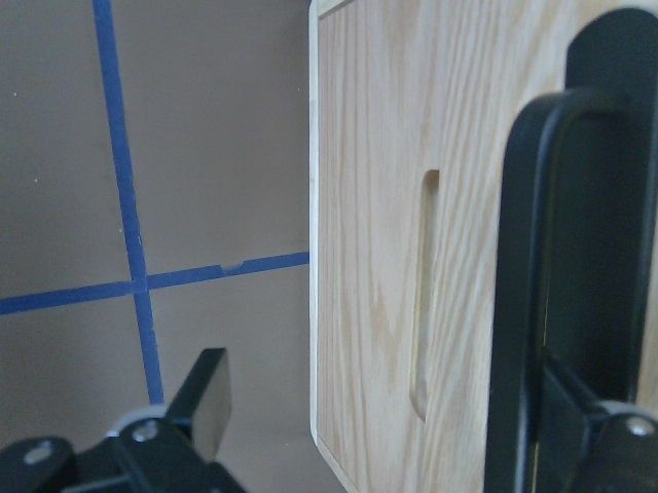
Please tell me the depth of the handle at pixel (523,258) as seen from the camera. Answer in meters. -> 0.127 m
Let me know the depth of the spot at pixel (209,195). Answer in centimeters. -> 32.5 cm
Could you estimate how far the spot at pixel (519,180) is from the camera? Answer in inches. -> 5.0 in
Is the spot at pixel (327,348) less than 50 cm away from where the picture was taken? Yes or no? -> yes
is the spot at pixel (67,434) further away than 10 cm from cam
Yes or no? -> yes
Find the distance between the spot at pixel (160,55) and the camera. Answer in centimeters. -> 29.5 cm
